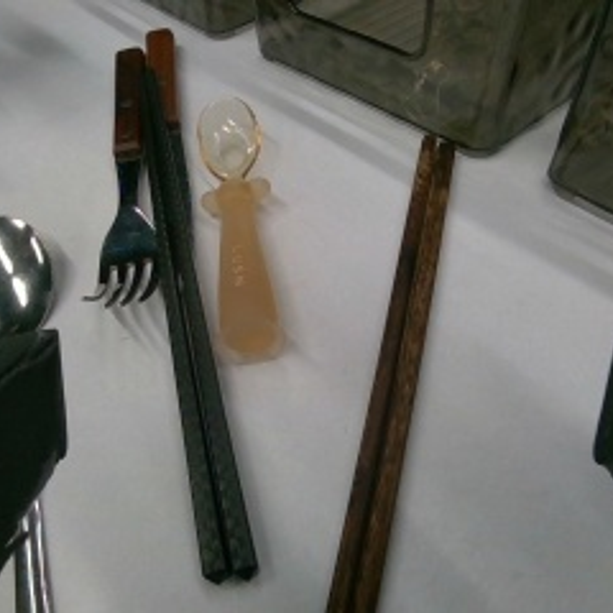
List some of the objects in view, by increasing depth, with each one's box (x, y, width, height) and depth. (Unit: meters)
- brown wooden chopsticks: [327, 135, 128, 478]; 0.127 m
- black chopsticks: [143, 28, 115, 554]; 0.142 m
- transparent gray plastic bin: [255, 0, 345, 153]; 0.203 m
- fork with brown handle: [87, 49, 71, 257]; 0.203 m
- beige baby spoon: [197, 97, 87, 266]; 0.239 m

